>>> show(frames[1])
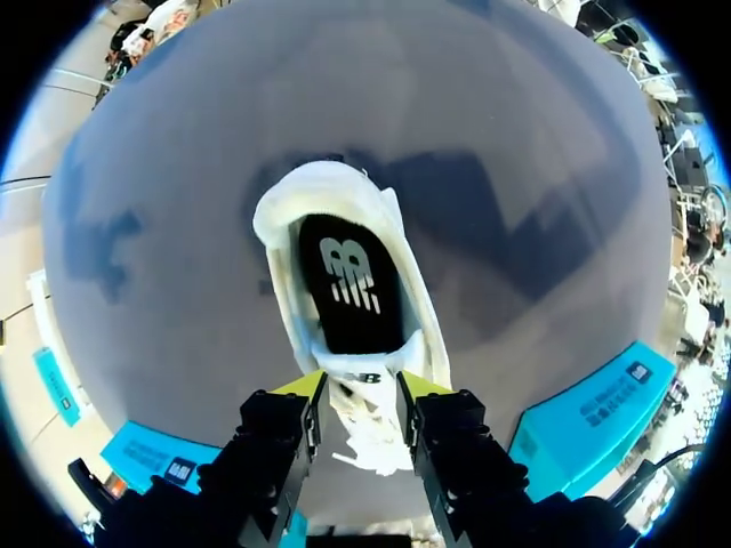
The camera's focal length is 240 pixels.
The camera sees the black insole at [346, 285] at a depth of 16 centimetres.
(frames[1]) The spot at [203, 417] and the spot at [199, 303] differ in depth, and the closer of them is the spot at [199, 303].
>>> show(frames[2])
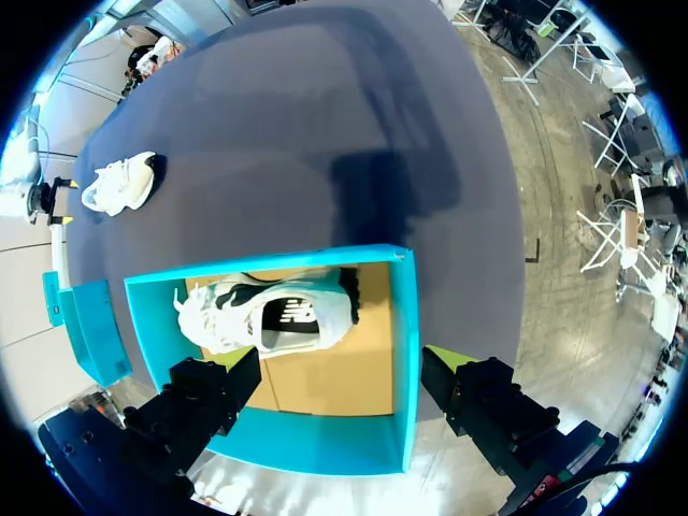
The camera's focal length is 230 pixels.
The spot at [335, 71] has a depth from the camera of 29 centimetres.
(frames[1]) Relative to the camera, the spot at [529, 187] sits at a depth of 18 centimetres.
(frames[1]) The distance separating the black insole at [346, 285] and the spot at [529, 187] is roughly 20 centimetres.
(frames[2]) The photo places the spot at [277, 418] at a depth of 33 centimetres.
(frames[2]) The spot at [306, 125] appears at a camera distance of 30 centimetres.
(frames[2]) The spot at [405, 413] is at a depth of 20 centimetres.
